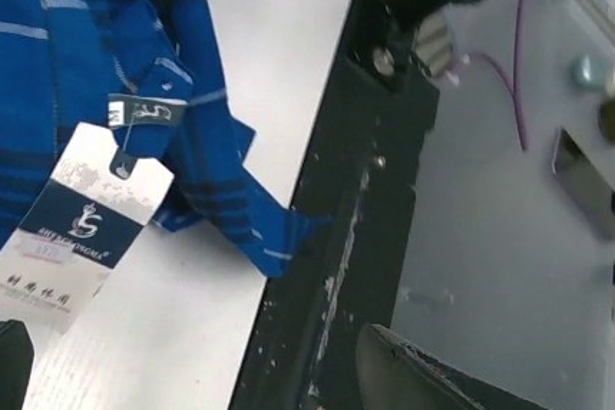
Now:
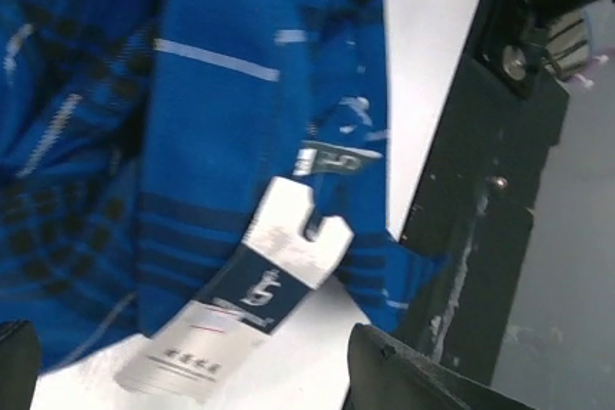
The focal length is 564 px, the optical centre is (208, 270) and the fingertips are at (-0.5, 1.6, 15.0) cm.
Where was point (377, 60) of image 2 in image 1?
[204, 33]
